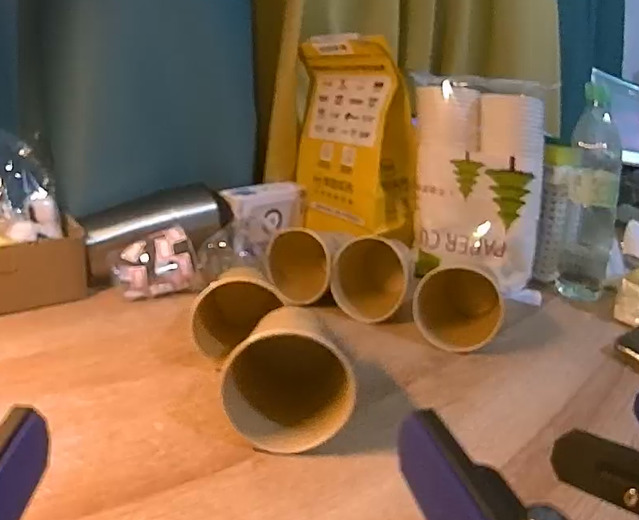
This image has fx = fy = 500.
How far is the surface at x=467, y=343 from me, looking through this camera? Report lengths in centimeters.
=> 39.2
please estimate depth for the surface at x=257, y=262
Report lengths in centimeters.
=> 45.0
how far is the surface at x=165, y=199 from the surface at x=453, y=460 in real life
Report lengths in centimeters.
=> 46.8
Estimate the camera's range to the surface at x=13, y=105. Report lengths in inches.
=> 17.2
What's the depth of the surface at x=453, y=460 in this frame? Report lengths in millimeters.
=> 92
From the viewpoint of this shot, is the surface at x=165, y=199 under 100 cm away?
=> Yes.
